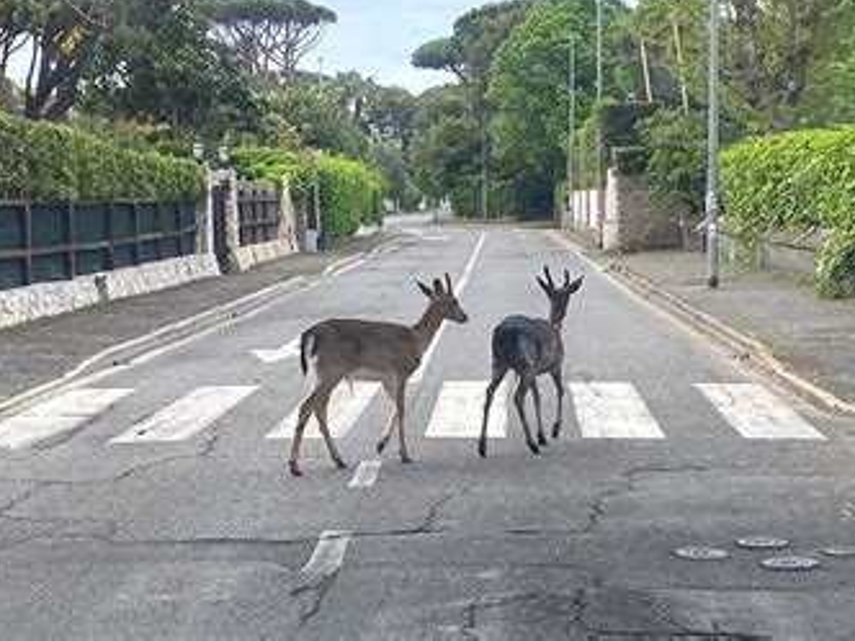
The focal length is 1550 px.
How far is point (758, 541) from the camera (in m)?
8.664
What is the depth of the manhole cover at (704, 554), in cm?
841.4
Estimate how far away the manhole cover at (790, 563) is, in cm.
810.2
